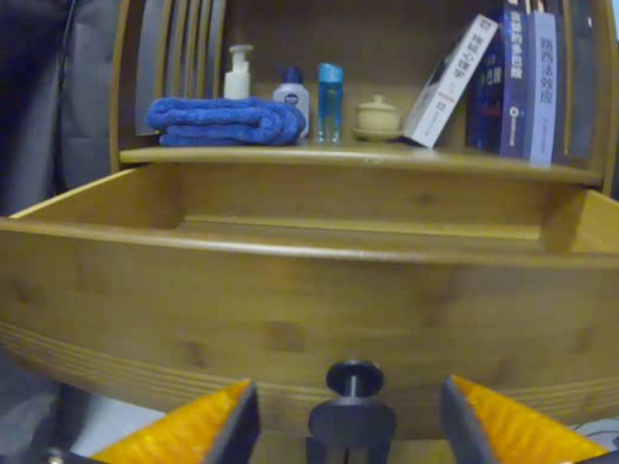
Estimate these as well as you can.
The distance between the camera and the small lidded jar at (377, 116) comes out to 58.1 cm.
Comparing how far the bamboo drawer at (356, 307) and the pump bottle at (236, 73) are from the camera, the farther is the pump bottle.
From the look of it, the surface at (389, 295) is 15.6 cm from the camera.
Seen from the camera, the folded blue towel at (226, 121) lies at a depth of 41.7 cm.
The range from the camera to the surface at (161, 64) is 44.7 cm.
